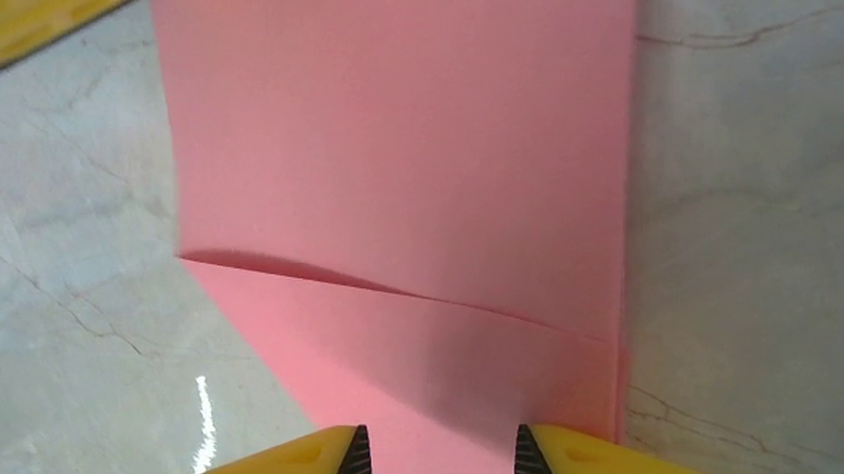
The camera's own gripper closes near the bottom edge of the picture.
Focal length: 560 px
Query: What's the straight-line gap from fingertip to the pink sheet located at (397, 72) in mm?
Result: 63 millimeters
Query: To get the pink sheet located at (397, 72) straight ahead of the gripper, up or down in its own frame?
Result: up
